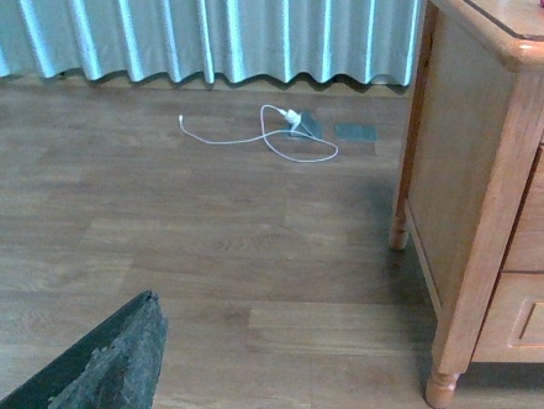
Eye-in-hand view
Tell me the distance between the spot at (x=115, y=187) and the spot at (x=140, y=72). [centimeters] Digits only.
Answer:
66.6
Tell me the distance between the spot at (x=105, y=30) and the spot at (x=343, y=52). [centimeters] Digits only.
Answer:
78.8
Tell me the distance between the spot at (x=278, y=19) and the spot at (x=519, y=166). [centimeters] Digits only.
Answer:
131.1
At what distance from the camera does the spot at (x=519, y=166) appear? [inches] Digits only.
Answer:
17.1
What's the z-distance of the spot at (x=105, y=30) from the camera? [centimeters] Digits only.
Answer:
165.5
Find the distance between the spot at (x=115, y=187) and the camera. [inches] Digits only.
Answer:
46.8
